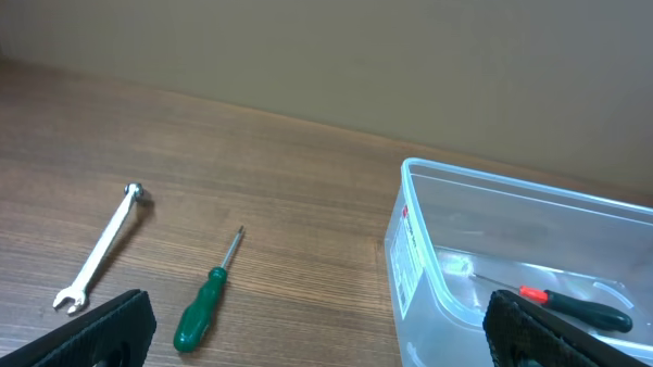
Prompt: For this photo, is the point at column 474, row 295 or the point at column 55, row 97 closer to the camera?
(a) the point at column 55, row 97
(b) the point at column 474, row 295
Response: b

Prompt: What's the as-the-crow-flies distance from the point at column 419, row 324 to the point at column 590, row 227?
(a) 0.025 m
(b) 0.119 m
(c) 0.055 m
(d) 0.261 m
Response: d

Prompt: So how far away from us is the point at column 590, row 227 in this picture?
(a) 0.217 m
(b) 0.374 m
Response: b

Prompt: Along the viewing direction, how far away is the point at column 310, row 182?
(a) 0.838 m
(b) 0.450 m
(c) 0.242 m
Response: b

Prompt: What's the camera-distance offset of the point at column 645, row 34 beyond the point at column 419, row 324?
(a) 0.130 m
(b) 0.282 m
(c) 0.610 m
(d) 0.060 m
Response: b

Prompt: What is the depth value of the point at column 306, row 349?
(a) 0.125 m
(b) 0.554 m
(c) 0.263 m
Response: c

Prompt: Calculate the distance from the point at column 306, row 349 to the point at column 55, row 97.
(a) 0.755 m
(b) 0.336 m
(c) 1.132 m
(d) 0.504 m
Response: d

